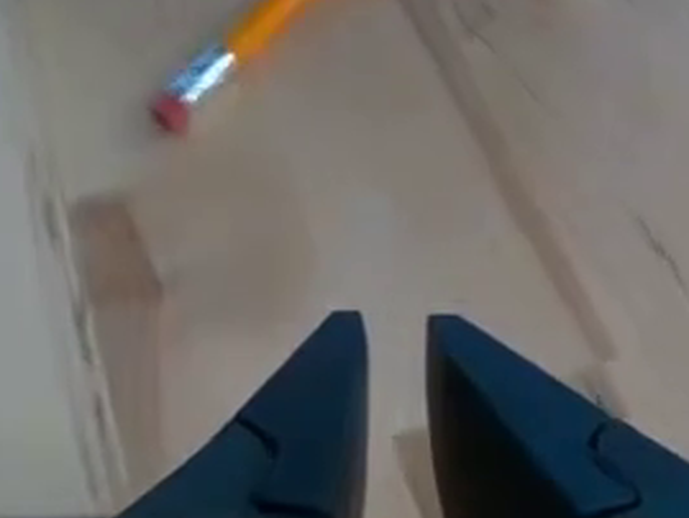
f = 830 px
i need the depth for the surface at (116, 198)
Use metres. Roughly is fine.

0.16

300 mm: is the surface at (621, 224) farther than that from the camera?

No.

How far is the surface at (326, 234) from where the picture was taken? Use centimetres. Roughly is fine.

16

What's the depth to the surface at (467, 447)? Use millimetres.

88

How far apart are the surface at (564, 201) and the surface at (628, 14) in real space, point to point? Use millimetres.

52

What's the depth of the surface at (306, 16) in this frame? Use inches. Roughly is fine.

7

